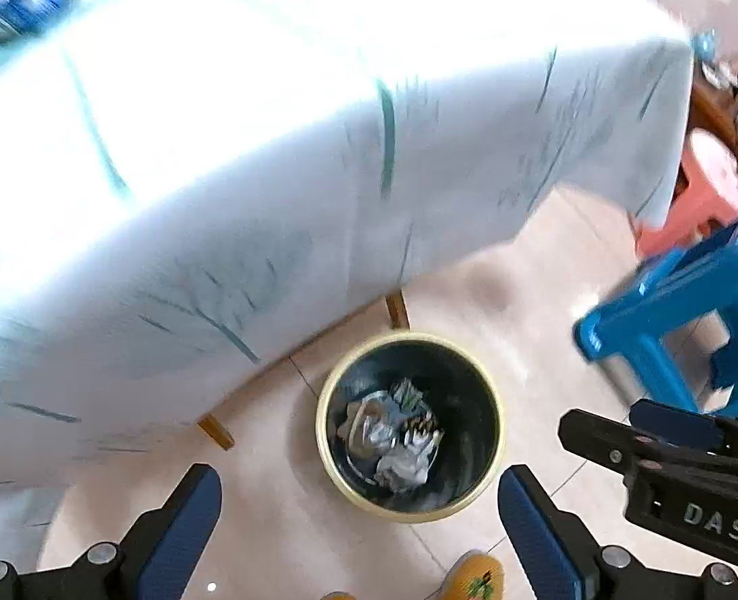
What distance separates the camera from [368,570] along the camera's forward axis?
0.608 meters

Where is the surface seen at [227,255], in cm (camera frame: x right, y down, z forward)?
(-4.7, -1.6, 13.4)

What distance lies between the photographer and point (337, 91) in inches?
4.61

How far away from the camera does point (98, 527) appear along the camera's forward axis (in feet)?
1.917

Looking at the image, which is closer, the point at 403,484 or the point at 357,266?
the point at 357,266

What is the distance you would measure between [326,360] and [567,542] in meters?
0.699

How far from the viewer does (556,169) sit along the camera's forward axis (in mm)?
259

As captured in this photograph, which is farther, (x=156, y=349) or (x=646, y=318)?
(x=646, y=318)

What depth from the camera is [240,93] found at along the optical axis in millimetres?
115

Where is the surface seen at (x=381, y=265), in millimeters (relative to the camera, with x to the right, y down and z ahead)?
(7, -20, 233)

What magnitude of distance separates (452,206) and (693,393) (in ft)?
3.224

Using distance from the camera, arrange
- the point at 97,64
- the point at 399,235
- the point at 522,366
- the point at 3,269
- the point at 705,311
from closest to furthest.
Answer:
the point at 3,269
the point at 97,64
the point at 399,235
the point at 705,311
the point at 522,366

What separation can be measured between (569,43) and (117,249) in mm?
200

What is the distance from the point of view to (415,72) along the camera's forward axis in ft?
0.411

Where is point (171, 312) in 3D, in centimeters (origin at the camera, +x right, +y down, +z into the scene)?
(-7.0, 0.3, 13.7)

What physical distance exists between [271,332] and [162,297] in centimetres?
9.1

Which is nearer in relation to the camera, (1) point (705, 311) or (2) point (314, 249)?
(2) point (314, 249)

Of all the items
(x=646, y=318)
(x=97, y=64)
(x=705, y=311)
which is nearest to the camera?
(x=97, y=64)

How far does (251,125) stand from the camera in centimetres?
11.0

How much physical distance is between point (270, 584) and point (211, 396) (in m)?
0.561

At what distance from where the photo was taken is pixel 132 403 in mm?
169

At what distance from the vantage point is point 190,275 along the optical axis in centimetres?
12.9

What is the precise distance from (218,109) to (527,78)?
0.124m
